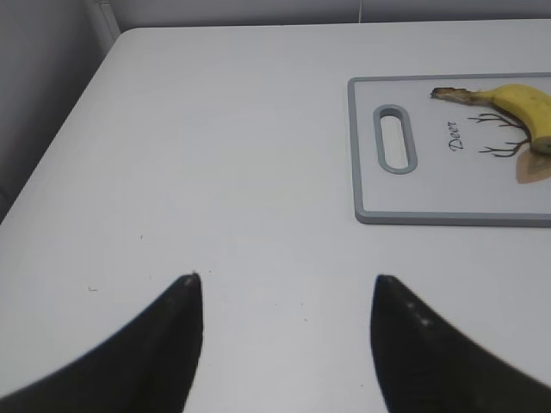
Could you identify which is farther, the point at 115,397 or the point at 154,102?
the point at 154,102

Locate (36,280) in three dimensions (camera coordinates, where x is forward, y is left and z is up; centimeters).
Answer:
(40.4, 22.8, -8.3)

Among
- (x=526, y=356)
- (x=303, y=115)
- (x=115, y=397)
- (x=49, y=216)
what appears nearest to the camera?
(x=115, y=397)

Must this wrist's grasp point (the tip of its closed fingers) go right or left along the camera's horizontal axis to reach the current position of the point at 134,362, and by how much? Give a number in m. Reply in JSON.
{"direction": "left", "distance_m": 0.027}

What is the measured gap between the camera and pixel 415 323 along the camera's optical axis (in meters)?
0.090

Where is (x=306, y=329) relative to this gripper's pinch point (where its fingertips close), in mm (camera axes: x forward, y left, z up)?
(229, -22, -80)

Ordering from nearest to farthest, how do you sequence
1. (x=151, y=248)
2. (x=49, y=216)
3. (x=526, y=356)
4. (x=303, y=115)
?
(x=526, y=356)
(x=151, y=248)
(x=49, y=216)
(x=303, y=115)

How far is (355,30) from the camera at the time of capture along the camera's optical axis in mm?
647

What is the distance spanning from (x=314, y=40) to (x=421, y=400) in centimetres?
61.8

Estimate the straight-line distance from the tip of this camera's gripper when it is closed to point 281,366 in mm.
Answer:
236

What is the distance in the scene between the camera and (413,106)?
20.40 inches

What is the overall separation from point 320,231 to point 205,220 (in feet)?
0.390

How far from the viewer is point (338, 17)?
2.212ft

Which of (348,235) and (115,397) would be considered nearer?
(115,397)

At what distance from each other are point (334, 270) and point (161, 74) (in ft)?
1.322

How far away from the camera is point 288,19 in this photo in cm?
68.3

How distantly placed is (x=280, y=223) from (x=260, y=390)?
0.515 ft

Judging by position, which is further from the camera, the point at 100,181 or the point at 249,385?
the point at 100,181

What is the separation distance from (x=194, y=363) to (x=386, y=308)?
0.051 metres

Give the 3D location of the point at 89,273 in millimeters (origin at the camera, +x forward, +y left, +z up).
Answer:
(405, 179, -76)

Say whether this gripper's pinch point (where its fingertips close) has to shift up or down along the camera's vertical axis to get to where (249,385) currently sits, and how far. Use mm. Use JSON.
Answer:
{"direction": "down", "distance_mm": 115}

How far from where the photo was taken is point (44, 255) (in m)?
0.423

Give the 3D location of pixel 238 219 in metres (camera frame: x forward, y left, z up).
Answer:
(0.430, 0.040, -0.027)

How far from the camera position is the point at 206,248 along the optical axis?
41.2 cm

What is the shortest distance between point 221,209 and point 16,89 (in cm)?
32.4

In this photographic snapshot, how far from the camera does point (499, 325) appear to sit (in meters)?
0.338

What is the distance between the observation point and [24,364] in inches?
13.85
